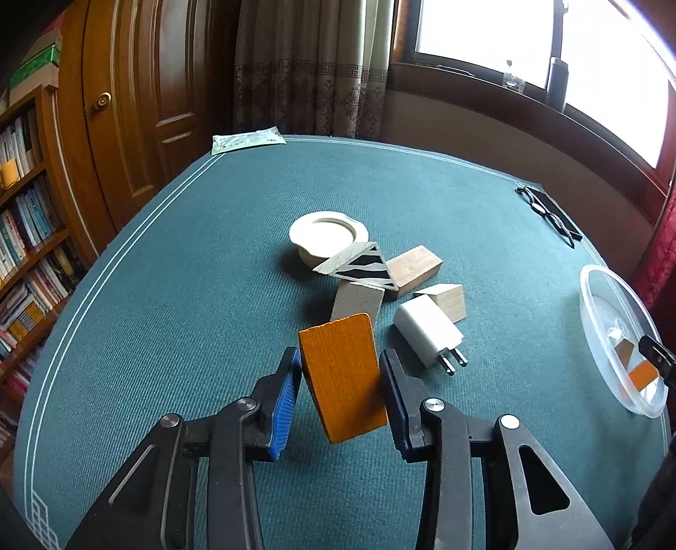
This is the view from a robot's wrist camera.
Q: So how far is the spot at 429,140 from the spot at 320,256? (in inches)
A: I get 30.8 inches.
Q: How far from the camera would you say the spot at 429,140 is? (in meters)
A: 0.736 meters.
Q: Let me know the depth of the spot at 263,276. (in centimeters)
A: It's roughly 20.6 centimeters from the lens.
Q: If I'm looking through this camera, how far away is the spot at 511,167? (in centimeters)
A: Roughly 60.4 centimeters.
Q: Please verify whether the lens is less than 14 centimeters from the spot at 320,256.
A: no
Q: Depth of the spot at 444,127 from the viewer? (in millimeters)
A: I'd say 676 millimeters.
